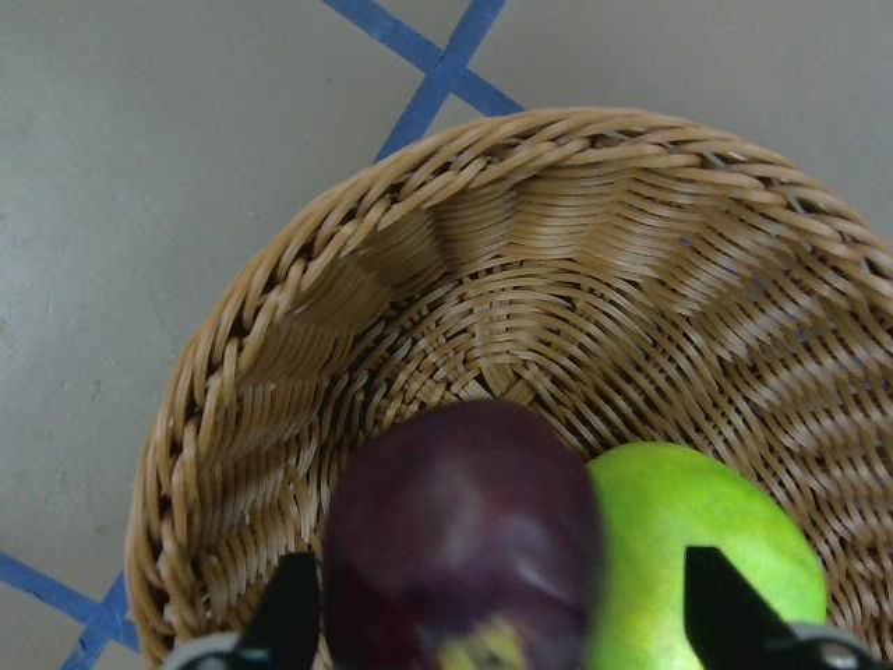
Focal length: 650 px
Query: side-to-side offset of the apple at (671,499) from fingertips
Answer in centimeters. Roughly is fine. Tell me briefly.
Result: About 5 cm right.
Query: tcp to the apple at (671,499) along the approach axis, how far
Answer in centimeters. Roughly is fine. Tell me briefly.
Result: Around 3 cm to go.
